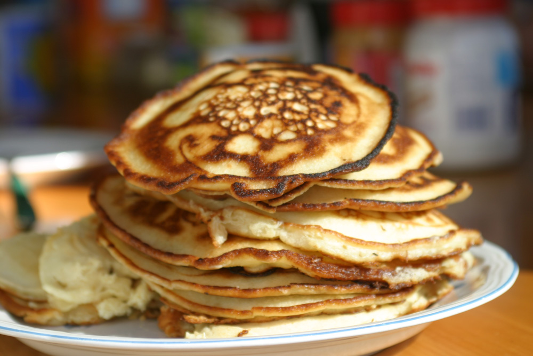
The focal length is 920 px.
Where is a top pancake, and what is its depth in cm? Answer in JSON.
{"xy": [255, 129], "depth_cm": 39.9}
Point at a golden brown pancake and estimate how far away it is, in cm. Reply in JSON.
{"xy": [237, 251], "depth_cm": 37.7}
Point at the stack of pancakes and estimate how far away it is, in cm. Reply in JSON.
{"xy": [280, 202], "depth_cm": 36.9}
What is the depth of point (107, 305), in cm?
41.3
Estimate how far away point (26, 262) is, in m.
0.435
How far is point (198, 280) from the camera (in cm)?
38.7
